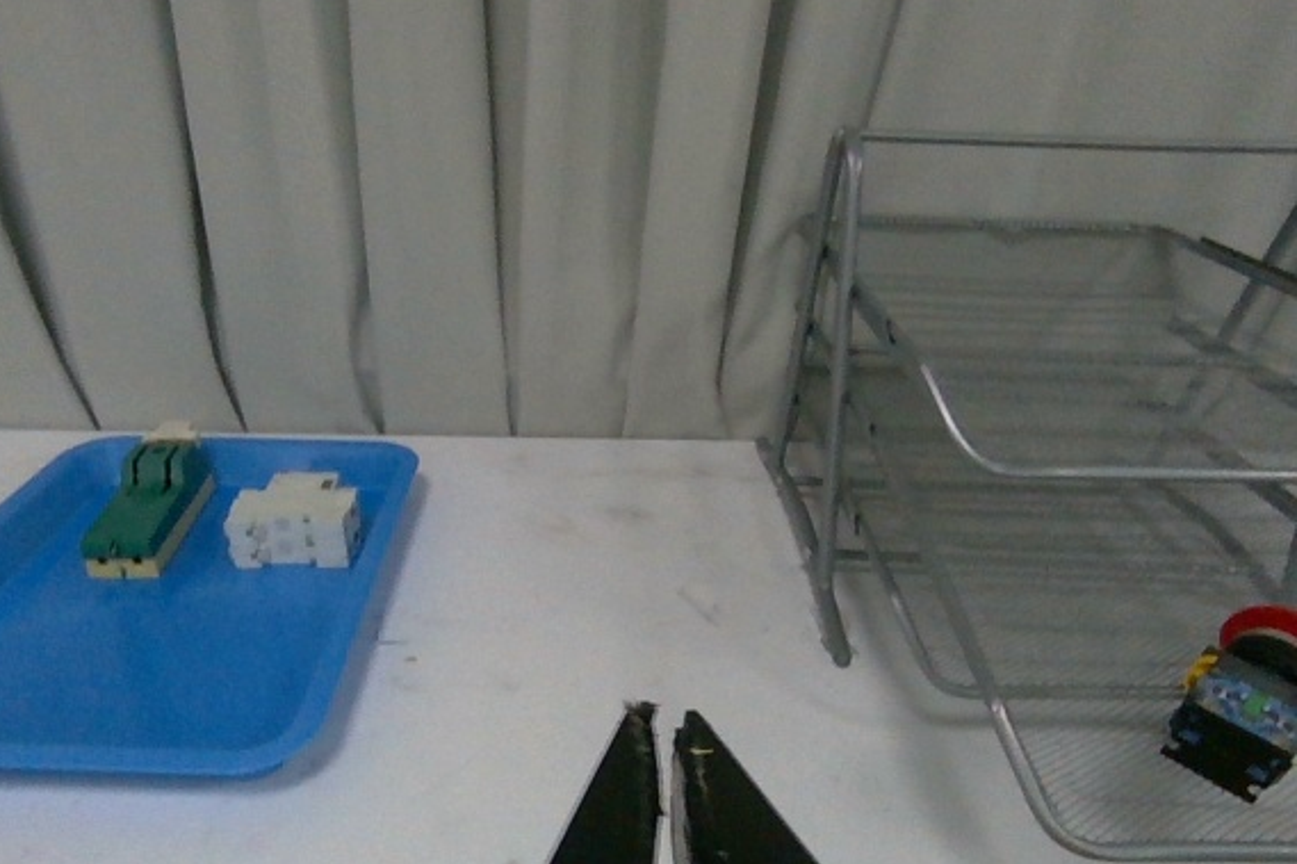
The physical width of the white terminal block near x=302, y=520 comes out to 8 cm.
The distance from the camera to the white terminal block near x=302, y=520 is 58 cm.
